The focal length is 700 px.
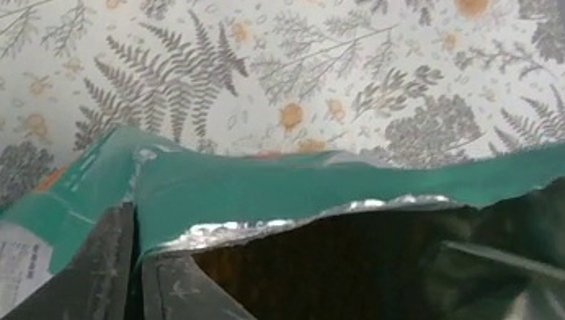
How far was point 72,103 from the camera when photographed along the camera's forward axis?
1.622ft

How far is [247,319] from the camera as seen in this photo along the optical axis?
8.6 centimetres

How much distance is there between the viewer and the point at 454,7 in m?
0.694

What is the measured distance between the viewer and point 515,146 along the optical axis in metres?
0.721

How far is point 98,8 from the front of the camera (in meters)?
0.509

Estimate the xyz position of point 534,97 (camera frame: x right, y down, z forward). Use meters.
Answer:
(0.240, -0.062, 0.739)

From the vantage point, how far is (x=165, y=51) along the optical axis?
1.758 ft

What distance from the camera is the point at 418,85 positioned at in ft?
2.180

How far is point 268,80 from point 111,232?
0.470 meters

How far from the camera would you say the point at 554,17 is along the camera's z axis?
29.98 inches

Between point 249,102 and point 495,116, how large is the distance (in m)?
0.264

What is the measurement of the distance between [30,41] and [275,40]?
0.204 meters

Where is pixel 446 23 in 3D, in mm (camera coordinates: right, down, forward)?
(148, -127, 687)

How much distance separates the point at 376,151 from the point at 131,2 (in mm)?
250

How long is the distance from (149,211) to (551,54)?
695 mm

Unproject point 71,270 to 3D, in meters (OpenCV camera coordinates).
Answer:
(-0.031, 0.016, 0.100)

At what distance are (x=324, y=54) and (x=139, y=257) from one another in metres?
0.515

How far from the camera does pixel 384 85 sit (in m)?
0.644
